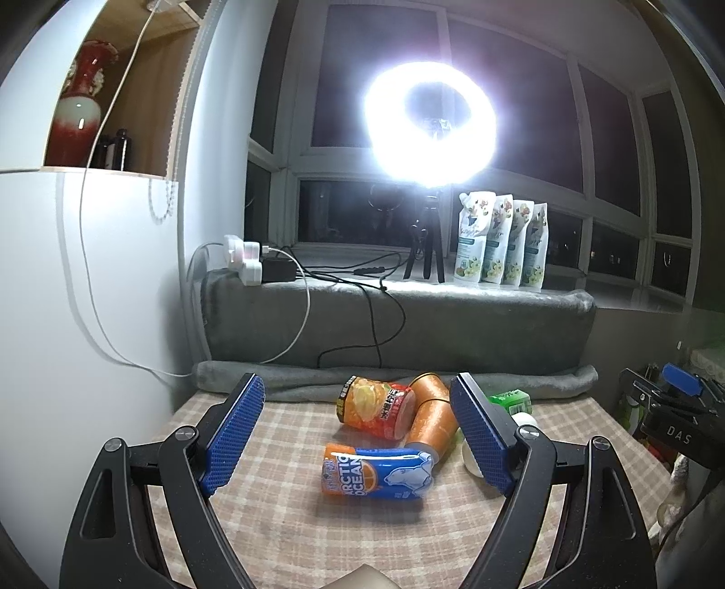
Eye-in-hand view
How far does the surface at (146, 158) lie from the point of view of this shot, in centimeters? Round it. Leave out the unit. 33
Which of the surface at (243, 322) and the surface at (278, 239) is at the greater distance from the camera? surface at (278, 239)
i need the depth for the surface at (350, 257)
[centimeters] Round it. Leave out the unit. 121
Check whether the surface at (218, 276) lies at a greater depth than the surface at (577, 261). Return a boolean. False
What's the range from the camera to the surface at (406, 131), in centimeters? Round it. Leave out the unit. 47
